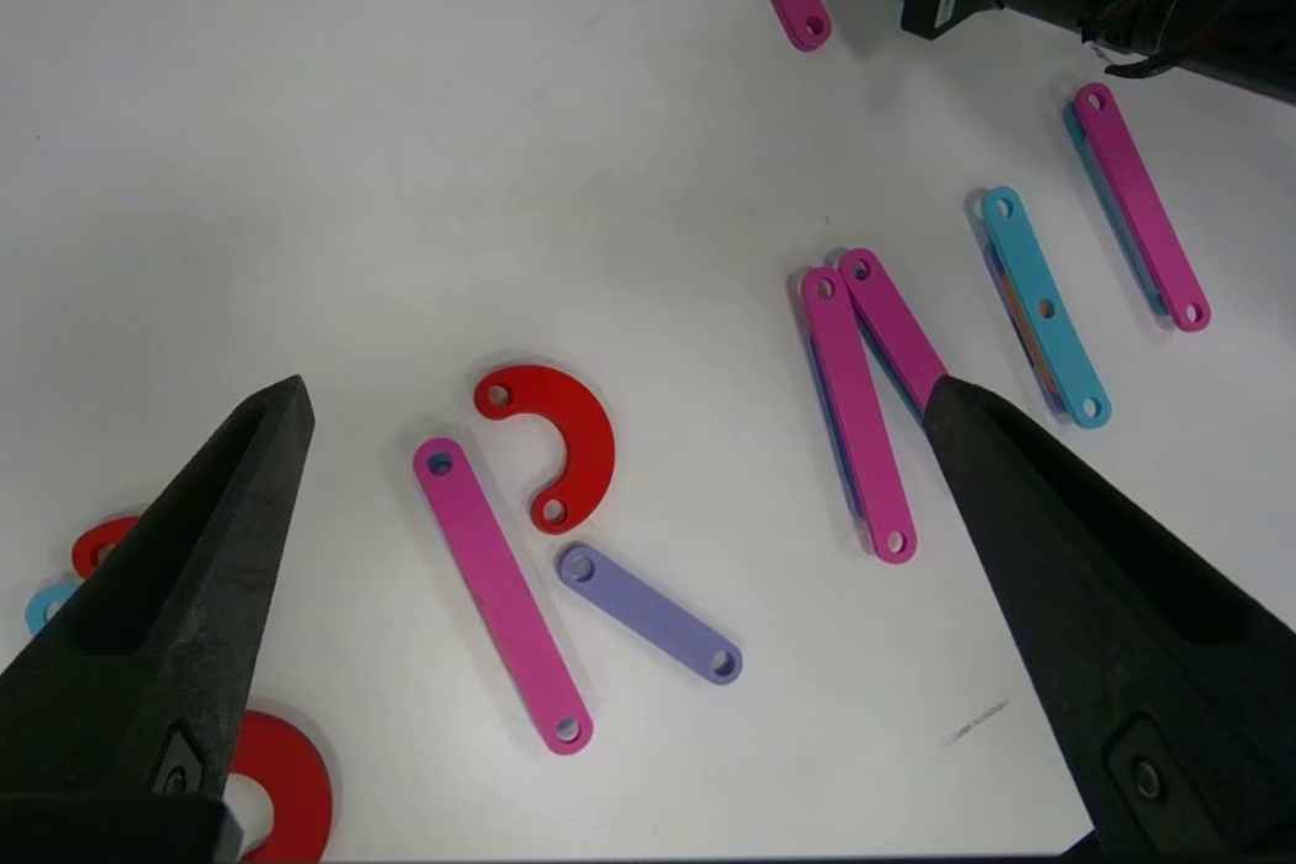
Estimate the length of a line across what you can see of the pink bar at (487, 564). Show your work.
Real span ≈ 13.1 cm
Opposite edges: (428, 440), (576, 750)
Span in pixels = √((576 − 428)² + (750 − 440)²) = 344 px
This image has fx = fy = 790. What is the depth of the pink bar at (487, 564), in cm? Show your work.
Depth = focal length × real span / span in pixels = 790 × 13.1 / 344 = 30.1 cm
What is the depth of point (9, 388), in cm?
27.9
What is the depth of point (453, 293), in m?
0.314
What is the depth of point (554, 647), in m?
0.302
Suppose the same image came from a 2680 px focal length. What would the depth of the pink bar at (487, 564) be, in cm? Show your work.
Depth = focal length × real span / span in pixels = 2680 × 13.1 / 344 = 102.1 cm
